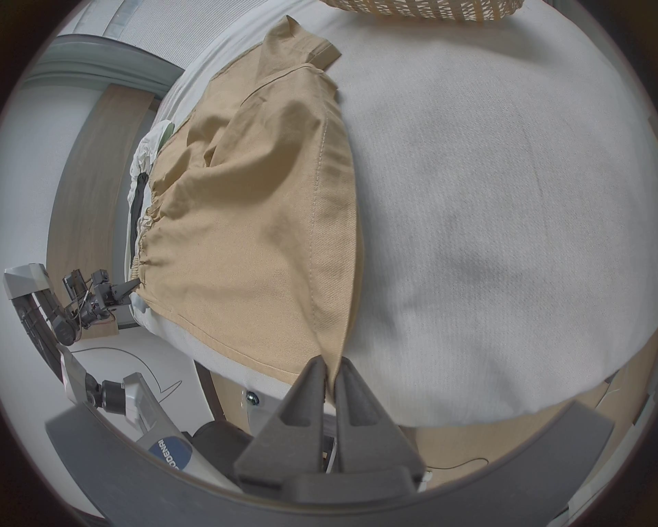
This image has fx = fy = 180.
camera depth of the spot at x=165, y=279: 21 cm
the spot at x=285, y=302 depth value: 13 cm
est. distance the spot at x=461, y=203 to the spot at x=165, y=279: 35 cm
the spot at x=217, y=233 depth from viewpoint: 16 cm
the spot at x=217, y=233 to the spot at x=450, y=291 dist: 20 cm
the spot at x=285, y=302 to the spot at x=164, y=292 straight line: 23 cm
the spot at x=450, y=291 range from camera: 9 cm
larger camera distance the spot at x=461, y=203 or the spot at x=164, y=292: the spot at x=164, y=292
